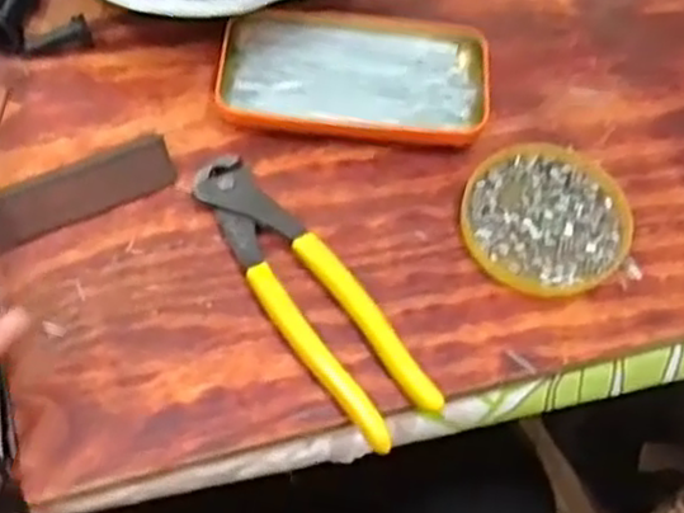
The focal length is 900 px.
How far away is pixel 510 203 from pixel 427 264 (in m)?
0.058

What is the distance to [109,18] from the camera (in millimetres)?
518

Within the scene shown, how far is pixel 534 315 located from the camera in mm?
448

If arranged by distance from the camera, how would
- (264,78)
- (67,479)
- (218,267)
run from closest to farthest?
(67,479) → (218,267) → (264,78)

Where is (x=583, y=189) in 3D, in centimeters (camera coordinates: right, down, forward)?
(12.6, -3.5, 48.4)

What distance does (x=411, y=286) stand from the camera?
450mm

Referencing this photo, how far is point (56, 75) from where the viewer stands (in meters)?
0.491

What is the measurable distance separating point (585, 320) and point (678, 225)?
3.21 inches

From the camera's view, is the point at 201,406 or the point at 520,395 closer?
the point at 201,406

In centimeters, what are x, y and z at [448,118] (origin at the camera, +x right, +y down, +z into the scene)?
(5.8, -7.5, 50.0)

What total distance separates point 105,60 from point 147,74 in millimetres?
26

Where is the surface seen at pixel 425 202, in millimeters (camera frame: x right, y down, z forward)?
(43, -28, 476)

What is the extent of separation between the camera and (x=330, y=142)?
49.0 cm

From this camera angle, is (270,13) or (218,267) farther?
(270,13)

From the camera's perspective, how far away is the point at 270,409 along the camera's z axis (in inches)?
16.00

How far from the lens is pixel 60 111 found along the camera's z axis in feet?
1.571

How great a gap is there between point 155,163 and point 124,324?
90mm

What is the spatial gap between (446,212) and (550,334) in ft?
0.268

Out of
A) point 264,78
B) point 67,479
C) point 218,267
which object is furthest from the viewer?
point 264,78

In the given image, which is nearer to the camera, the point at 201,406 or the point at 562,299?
the point at 201,406

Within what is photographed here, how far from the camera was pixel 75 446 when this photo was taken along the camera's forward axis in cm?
39.1

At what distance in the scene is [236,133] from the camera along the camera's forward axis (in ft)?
1.584

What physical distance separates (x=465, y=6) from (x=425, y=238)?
165mm
